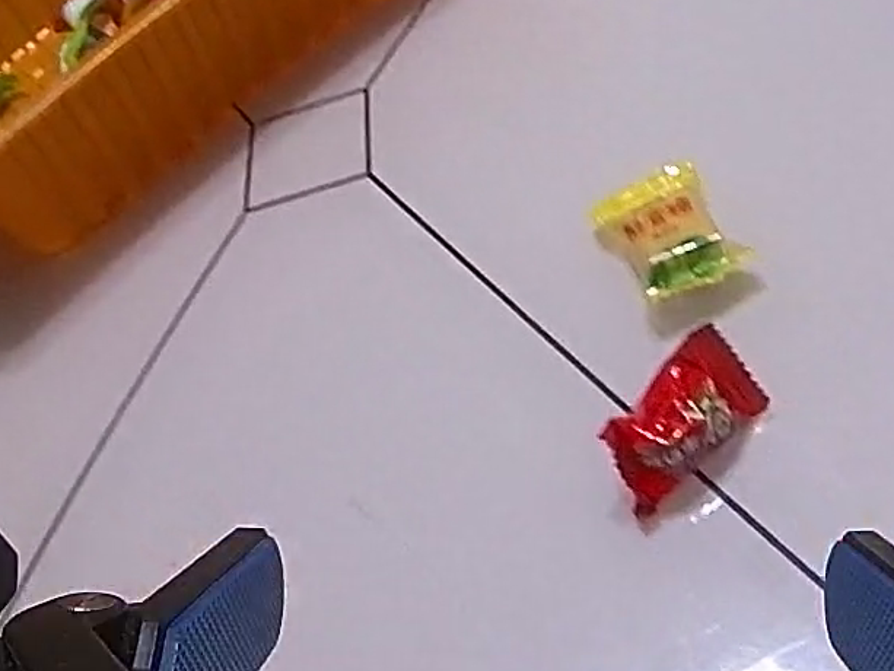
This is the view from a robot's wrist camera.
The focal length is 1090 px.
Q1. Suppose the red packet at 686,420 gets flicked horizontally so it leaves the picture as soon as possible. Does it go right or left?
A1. right

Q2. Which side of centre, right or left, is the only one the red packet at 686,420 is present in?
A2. right

